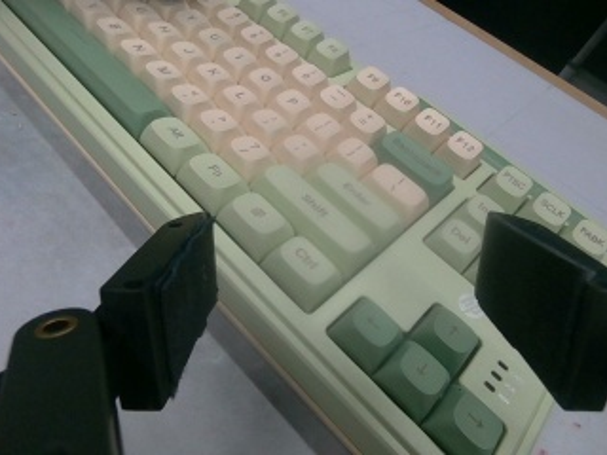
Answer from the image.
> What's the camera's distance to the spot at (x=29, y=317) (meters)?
Approximately 0.128 meters.
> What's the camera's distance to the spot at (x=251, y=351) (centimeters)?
The camera is 14.0 centimeters from the spot at (x=251, y=351).
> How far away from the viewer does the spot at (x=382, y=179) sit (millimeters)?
Somewhere near 166 millimeters.
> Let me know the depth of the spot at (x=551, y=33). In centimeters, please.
The camera is 141.7 centimeters from the spot at (x=551, y=33).
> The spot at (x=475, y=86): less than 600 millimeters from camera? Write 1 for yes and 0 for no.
1
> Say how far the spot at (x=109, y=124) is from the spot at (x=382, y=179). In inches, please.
Just about 4.3 inches.
